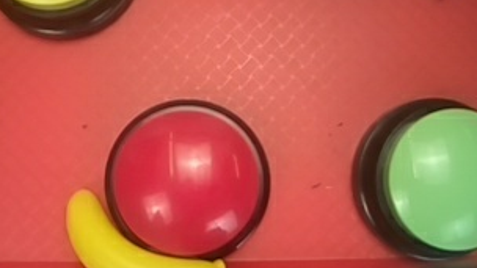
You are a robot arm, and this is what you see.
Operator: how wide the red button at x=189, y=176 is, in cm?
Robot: I'd put it at 7.8 cm.
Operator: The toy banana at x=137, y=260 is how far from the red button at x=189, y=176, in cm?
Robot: Close to 5.0 cm.
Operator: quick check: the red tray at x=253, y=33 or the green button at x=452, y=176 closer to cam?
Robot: The green button.
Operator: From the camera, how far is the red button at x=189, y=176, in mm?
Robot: That's 241 mm.
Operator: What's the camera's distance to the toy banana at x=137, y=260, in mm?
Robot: It's roughly 251 mm from the lens.
